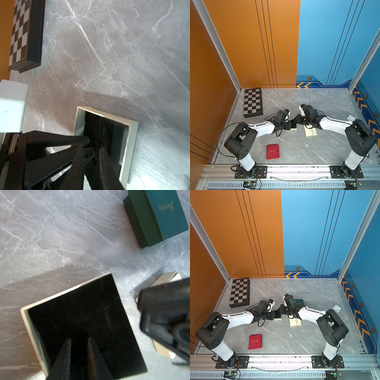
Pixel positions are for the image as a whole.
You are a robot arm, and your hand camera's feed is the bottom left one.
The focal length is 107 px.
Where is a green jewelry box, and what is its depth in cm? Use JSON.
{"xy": [164, 214], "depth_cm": 15.4}
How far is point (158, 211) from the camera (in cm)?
14.9
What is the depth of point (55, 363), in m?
0.066
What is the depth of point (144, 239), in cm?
16.5
